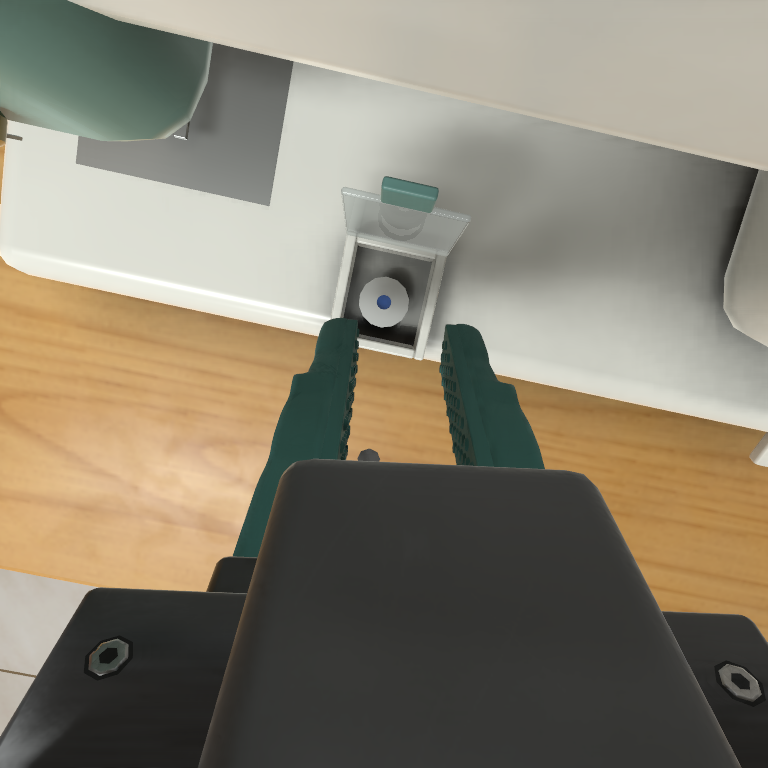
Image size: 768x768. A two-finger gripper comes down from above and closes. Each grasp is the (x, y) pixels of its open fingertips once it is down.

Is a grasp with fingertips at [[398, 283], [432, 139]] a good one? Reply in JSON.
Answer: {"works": true}

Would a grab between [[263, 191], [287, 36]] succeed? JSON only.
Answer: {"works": false, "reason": "misses"}

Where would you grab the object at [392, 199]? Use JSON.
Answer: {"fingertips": [[379, 251], [402, 161]]}

